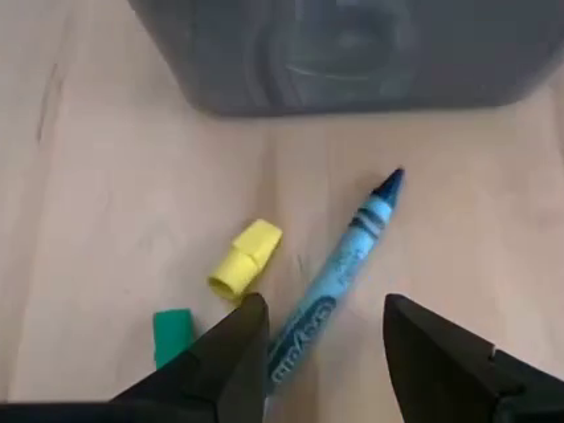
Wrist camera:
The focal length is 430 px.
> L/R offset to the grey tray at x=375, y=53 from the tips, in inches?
0.4 inches to the right
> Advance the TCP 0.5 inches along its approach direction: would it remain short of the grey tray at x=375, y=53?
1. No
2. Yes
2. Yes
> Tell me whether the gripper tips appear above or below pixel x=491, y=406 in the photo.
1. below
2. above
2. above
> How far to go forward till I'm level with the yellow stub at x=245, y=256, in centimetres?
0.9 centimetres
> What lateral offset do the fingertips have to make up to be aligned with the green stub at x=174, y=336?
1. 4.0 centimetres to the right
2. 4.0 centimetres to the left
2. 4.0 centimetres to the left
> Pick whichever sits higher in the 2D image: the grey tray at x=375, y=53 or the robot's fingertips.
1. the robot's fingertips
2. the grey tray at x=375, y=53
2. the grey tray at x=375, y=53
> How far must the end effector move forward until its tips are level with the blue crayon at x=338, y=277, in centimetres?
0.7 centimetres
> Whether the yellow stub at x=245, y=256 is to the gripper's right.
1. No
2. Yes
1. No
